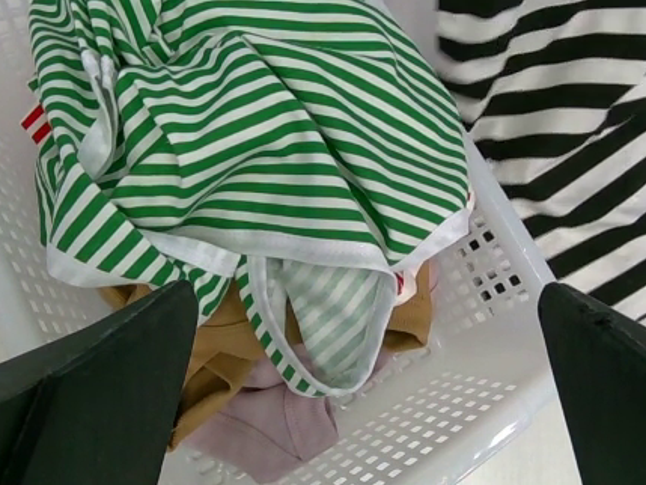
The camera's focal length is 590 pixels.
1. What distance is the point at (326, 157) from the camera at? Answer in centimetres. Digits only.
26.1
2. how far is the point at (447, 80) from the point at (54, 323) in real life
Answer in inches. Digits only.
11.2
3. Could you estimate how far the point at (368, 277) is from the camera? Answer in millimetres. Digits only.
279
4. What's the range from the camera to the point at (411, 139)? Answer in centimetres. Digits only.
30.1
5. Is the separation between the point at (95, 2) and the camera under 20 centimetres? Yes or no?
No.
